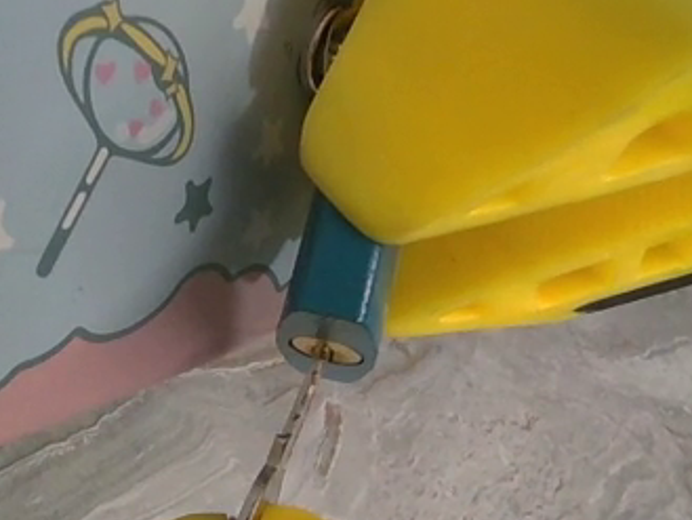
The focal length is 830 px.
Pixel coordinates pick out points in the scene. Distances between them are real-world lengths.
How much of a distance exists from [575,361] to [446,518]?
0.123 meters

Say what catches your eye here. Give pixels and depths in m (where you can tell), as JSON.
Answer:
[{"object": "thin silvery key", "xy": [280, 453]}, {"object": "padlock", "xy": [341, 306], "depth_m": 0.088}]

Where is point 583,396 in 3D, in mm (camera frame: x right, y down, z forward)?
(87, 51, 324)

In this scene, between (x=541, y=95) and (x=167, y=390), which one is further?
(x=167, y=390)

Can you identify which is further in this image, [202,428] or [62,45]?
[202,428]

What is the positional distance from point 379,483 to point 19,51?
0.180 meters

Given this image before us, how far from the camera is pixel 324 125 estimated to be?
83mm

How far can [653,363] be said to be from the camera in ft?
1.250

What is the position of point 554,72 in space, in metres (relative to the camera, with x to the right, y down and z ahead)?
(0.017, -0.015, 0.071)

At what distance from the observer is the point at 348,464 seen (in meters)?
0.221

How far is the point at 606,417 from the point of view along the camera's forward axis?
325mm

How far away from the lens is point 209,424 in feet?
0.652

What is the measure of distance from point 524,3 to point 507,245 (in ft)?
0.121

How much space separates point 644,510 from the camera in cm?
30.1

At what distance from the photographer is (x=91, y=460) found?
0.560 ft

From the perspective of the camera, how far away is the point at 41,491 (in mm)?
159

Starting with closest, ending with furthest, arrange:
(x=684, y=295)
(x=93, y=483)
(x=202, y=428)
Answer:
(x=93, y=483), (x=202, y=428), (x=684, y=295)

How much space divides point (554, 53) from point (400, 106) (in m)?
0.014
